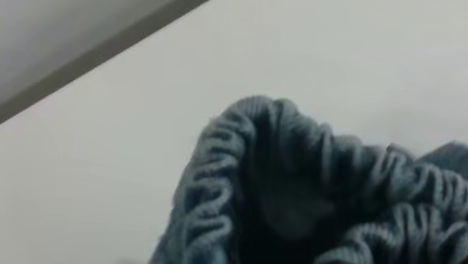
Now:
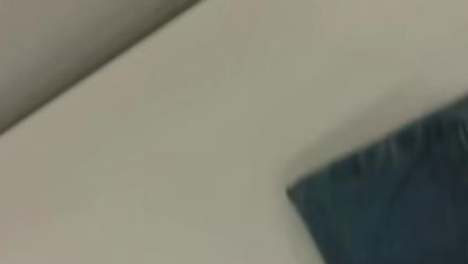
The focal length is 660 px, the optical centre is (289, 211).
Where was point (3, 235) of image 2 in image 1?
out of view
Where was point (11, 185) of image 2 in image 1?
out of view
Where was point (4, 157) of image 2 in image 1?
out of view
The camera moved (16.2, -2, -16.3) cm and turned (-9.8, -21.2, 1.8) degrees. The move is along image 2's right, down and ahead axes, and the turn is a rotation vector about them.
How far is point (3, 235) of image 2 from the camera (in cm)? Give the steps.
Same point in image 1: out of view, so can't triangulate
Estimated depth ≈ 54.4 cm
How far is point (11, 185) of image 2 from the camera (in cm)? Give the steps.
Same point in image 1: out of view, so can't triangulate
Estimated depth ≈ 55.5 cm
